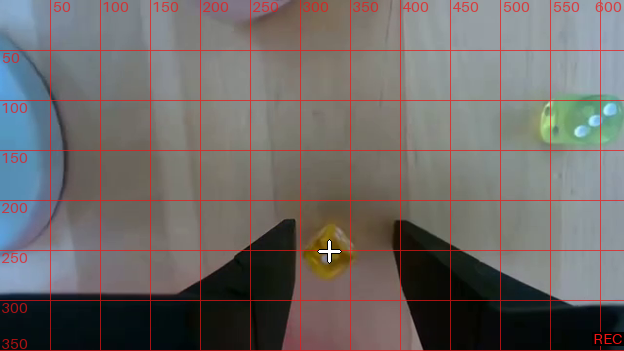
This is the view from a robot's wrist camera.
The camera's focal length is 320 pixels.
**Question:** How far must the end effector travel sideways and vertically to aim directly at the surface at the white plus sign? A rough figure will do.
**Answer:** Left by 5mm, then down by 3mm.

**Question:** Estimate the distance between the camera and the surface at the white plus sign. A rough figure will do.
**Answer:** About 105mm.

